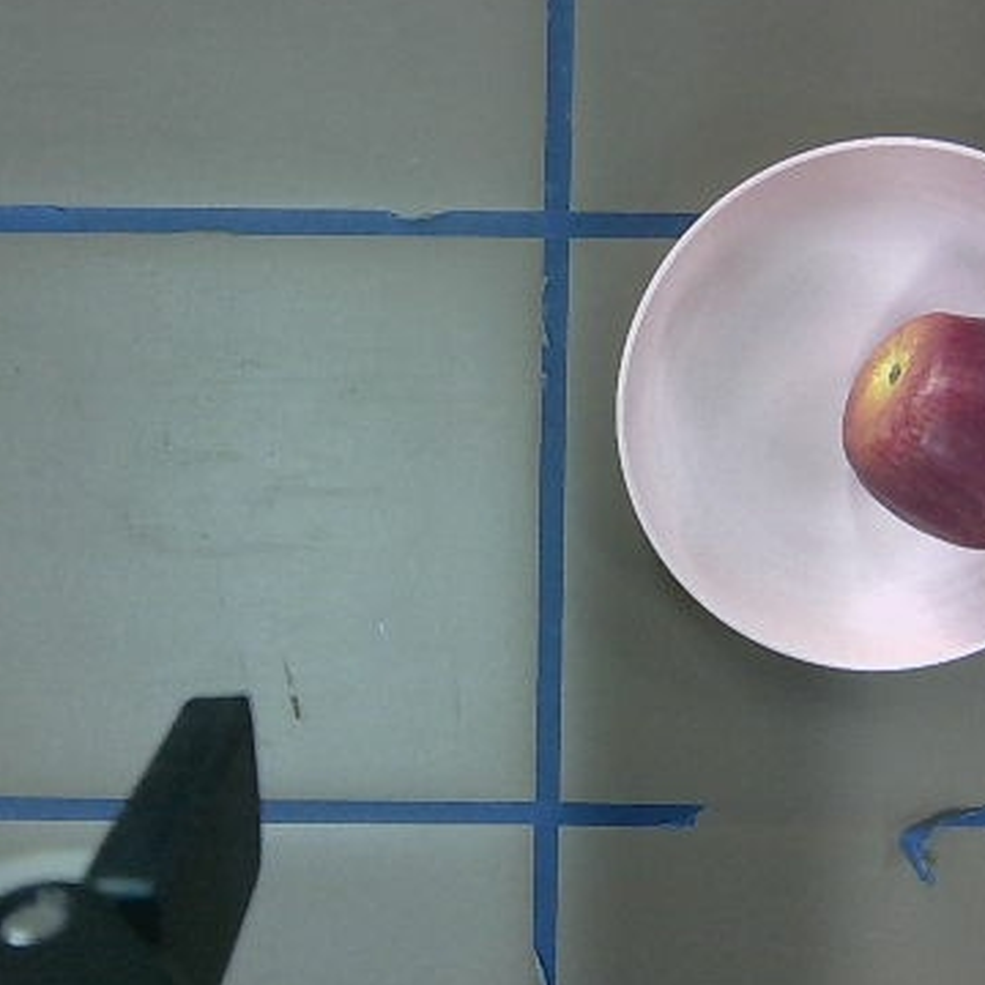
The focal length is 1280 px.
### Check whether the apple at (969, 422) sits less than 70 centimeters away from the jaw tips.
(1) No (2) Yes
2

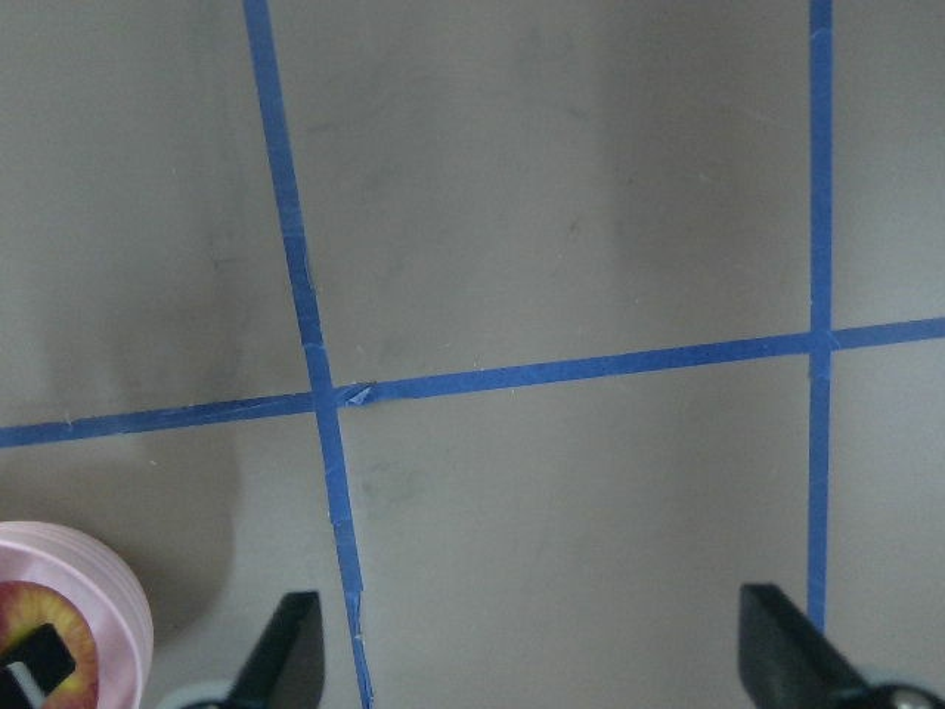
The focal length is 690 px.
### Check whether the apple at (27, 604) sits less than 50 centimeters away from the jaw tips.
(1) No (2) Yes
2

